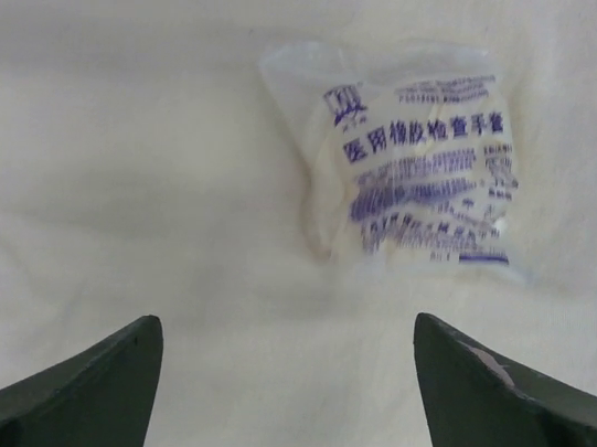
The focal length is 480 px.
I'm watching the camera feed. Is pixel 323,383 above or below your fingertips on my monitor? below
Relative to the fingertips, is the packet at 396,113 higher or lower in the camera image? higher
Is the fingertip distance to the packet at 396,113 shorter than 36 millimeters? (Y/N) N
